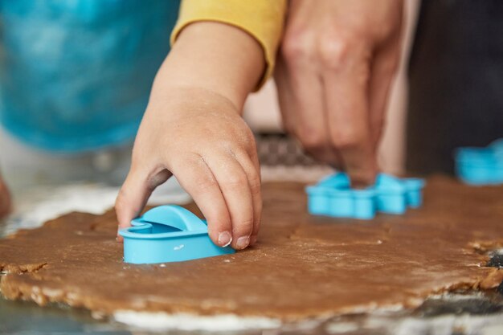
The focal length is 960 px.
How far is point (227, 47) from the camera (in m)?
0.551
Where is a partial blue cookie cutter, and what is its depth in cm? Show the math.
Position in the image: (364, 198)
Edge pixels: (308, 199), (422, 194)
Size in pixels = sqrt((422 - 308)^2 + (199 - 194)^2) = 114 px
True size: about 7.2 cm
Distance = focal length * true size / size in pixels = 960 * 7.2 / 114 = 60.6 cm
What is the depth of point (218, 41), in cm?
55.1
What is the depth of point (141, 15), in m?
0.806
